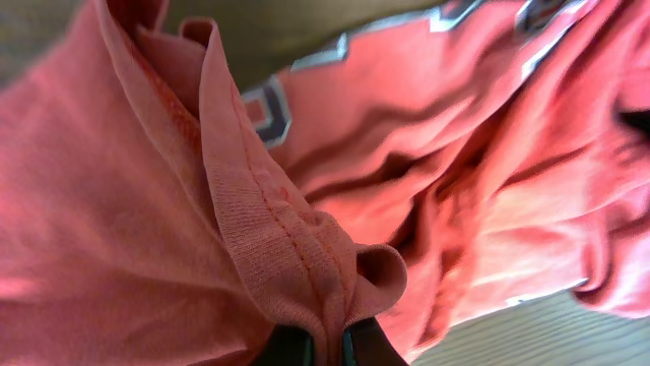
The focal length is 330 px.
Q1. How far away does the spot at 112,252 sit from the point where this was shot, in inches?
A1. The spot at 112,252 lies at roughly 5 in from the camera.

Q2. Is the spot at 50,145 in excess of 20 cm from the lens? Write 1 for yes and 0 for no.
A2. 0

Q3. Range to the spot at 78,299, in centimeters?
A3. The depth of the spot at 78,299 is 14 cm.

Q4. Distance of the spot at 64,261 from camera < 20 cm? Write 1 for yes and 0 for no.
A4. 1

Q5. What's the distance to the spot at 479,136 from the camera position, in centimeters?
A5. The camera is separated from the spot at 479,136 by 16 cm.

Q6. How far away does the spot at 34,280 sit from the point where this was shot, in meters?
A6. In this image, the depth of the spot at 34,280 is roughly 0.13 m.

